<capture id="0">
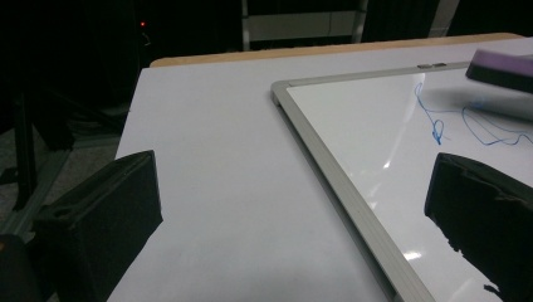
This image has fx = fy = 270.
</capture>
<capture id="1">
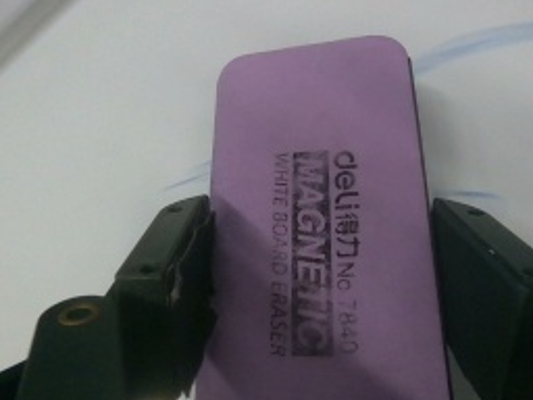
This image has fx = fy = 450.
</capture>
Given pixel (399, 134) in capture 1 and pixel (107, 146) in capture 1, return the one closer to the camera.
pixel (399, 134) in capture 1

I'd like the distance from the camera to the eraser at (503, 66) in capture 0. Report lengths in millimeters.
252

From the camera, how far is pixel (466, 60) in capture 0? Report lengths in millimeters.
430

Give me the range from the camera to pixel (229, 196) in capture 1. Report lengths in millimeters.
93

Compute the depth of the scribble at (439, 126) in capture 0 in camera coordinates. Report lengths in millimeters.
271

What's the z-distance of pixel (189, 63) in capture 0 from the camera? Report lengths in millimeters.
465

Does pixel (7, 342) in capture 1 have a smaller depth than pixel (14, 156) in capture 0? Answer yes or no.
Yes.

